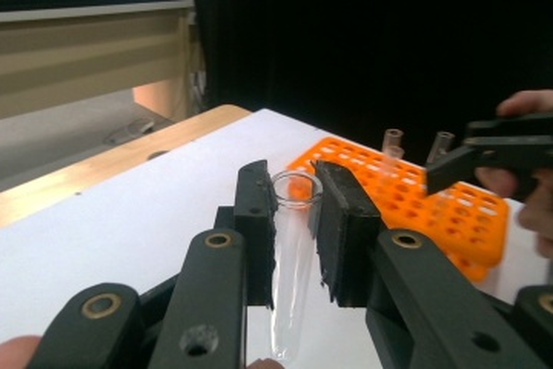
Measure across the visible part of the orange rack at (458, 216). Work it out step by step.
True size ≈ 24.9 cm
Opposite edges: (323, 139), (502, 249)
Size in the image = √((502 - 323)² + (249 - 139)²) = 210 px
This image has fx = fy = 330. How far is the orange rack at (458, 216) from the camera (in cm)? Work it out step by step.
Distance from the camera = focal length × true size / size in the image = 330 × 24.9 / 210 = 39.1 cm
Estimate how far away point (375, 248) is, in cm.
7.6
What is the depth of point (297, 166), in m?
0.421
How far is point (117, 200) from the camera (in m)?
0.419
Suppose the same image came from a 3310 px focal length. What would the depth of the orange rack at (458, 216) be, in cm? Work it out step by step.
Distance from the camera = focal length × true size / size in the image = 3310 × 24.9 / 210 = 392.5 cm
